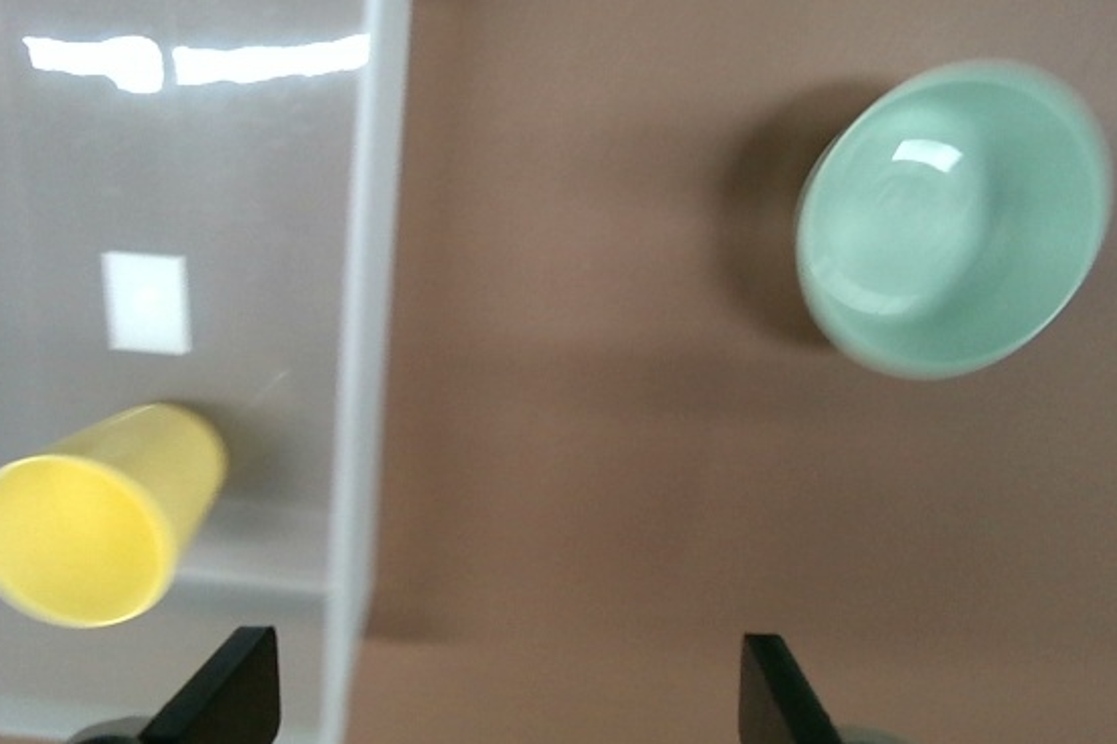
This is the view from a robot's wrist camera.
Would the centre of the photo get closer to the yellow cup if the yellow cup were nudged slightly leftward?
no
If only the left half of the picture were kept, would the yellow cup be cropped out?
no
